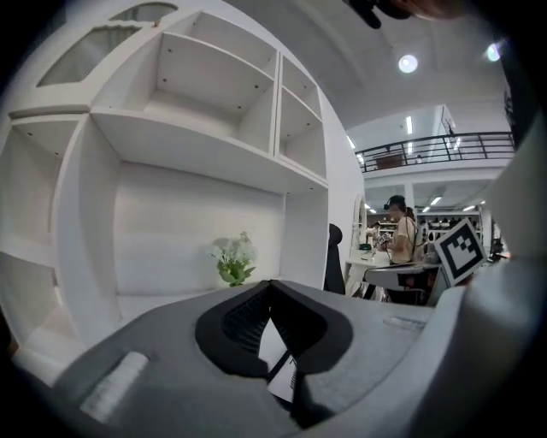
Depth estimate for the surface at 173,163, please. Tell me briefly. 31.8 cm.
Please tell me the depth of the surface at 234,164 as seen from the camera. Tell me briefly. Maybe 33.7 cm.
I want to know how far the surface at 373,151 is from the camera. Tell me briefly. Roughly 337.6 cm.
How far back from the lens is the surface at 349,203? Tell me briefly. The surface at 349,203 sits about 136.7 cm away.
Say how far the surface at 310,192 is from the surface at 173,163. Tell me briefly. Estimated: 52.7 cm.
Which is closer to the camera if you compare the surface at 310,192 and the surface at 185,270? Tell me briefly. I'd say the surface at 185,270.
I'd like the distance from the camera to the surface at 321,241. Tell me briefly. 48.9 cm.
